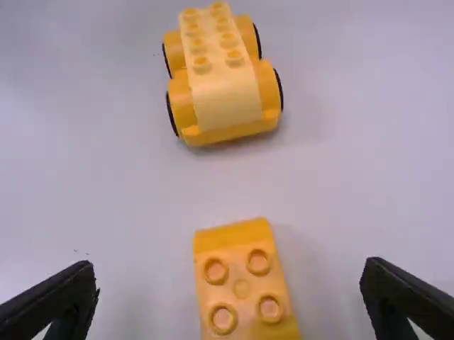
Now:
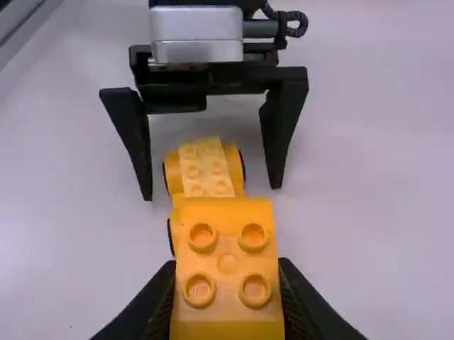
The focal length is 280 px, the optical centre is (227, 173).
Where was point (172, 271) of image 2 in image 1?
on the gripper
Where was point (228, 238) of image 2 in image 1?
moved
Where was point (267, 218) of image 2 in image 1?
moved
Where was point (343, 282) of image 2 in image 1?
[394, 128]
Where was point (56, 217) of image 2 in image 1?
[37, 156]
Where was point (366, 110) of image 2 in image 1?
out of view
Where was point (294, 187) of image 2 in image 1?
[303, 60]
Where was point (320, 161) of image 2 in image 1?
[325, 32]
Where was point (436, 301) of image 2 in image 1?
out of view
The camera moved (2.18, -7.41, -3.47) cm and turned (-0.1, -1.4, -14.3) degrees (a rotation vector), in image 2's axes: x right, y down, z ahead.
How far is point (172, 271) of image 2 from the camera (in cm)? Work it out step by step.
In image 1: it moves with the camera, so can't triangulate
Depth by eye ≈ 8.2 cm
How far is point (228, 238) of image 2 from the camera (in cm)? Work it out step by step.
In image 1: it moved, so can't triangulate
Depth by eye ≈ 8.8 cm
